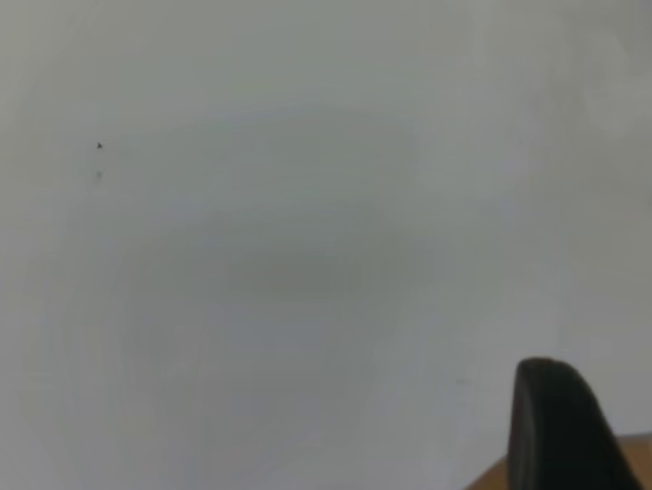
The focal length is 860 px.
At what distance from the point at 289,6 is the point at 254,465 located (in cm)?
31.1

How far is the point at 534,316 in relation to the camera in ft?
1.621

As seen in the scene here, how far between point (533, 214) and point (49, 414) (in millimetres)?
303

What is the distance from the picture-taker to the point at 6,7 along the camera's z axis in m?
0.597

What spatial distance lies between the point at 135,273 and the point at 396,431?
0.587 ft

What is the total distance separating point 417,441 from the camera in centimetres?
46.7

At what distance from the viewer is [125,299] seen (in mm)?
506

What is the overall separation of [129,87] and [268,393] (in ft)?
0.748

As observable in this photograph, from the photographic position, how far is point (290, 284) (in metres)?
0.507

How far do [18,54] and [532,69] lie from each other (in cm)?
34.3

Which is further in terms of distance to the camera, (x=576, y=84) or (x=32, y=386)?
(x=576, y=84)

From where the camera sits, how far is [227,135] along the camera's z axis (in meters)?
0.550

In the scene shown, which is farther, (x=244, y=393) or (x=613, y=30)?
(x=613, y=30)

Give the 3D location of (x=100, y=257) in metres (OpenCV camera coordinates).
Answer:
(-0.135, 0.008, 0.518)

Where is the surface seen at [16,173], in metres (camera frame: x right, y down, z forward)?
(-0.194, -0.045, 0.543)

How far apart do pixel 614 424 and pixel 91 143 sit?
355 millimetres

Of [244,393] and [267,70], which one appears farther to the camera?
[267,70]

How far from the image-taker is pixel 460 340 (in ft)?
1.606

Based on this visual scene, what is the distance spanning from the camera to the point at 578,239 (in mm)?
513

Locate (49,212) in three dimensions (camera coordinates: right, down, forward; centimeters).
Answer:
(-17.0, -2.0, 53.1)

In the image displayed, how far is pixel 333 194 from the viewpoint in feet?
1.741
